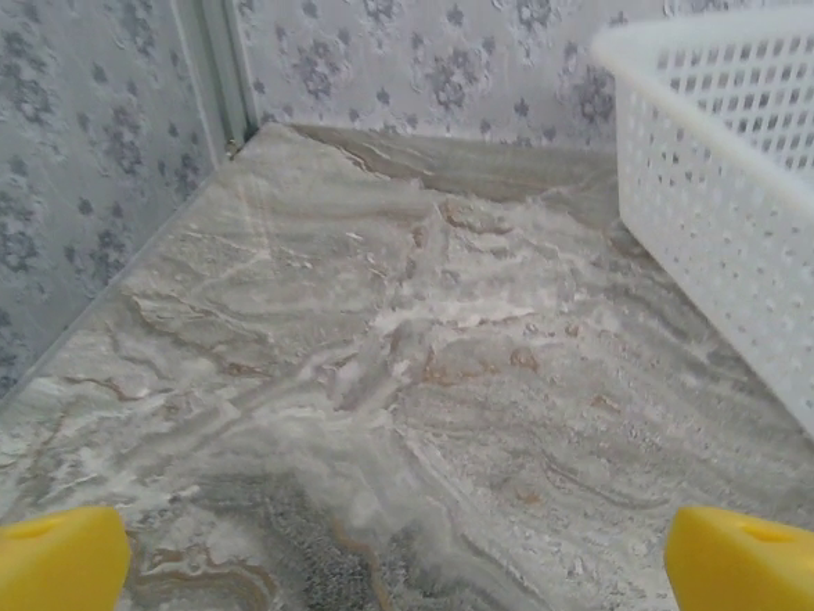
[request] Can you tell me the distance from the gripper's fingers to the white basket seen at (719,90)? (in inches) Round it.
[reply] roughly 14 inches
